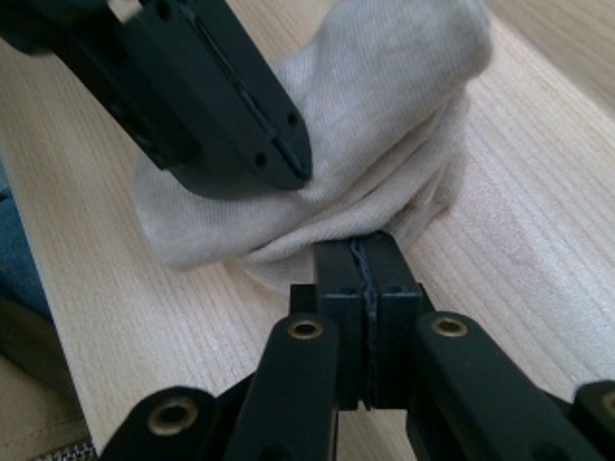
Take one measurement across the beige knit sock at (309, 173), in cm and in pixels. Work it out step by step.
Physical size ≈ 7.5 cm
Edges: (191, 268), (489, 31)
Apparent size = √((489 - 191)² + (268 - 31)²) = 381 px
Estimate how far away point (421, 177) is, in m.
0.088
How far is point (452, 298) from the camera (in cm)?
10.8
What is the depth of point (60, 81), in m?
0.158
